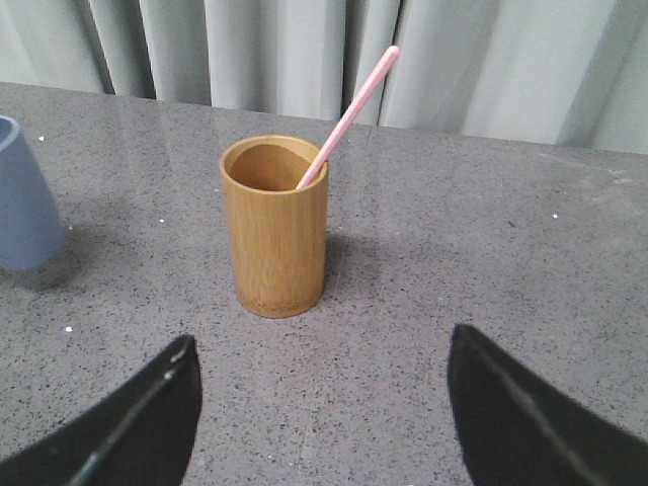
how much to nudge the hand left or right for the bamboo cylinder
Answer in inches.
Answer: 1.4 to the left
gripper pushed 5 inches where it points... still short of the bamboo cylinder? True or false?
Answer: true
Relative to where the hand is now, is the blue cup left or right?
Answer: left
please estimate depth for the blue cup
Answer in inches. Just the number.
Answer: 16.5
